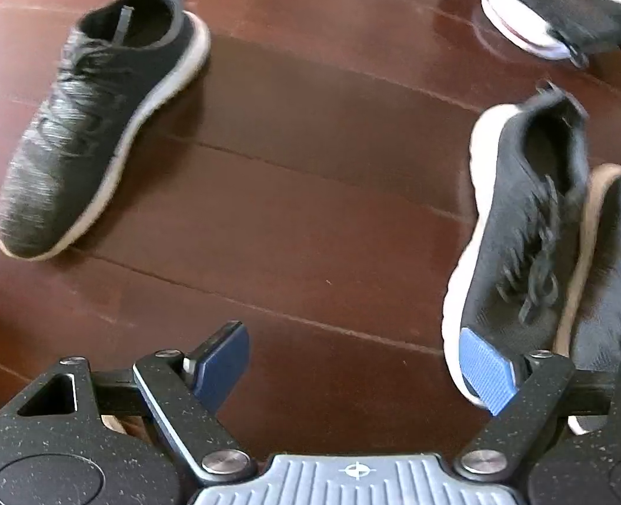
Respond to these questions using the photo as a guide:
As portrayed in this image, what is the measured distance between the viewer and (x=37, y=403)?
76 millimetres

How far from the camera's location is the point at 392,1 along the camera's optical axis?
424mm

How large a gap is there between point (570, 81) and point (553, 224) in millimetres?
263

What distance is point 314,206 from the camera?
367 mm

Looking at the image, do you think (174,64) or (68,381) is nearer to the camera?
(68,381)

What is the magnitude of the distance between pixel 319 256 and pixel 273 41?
8.57 inches

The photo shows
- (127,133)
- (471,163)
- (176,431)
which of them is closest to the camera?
(176,431)

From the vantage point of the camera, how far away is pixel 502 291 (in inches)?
12.22

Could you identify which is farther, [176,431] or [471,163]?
[471,163]

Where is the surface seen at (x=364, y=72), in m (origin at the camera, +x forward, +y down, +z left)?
(0.400, -0.174, -0.050)

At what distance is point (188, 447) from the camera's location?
0.223 feet

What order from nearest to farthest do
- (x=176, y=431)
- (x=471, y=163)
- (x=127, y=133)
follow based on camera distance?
1. (x=176, y=431)
2. (x=127, y=133)
3. (x=471, y=163)

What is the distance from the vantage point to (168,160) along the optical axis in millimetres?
364

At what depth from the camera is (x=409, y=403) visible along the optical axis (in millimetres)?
339

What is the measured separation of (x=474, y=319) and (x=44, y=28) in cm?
53.0

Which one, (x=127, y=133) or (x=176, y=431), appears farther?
(x=127, y=133)

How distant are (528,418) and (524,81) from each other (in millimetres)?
460

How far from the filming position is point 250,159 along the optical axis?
37.1 cm

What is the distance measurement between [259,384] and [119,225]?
0.174m

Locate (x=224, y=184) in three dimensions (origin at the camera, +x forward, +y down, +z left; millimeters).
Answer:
(364, -56, 73)

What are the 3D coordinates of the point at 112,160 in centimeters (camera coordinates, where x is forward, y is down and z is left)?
(32.1, -7.1, 16.0)

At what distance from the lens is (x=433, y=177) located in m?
0.383

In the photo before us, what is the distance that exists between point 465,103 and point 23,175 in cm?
41.3
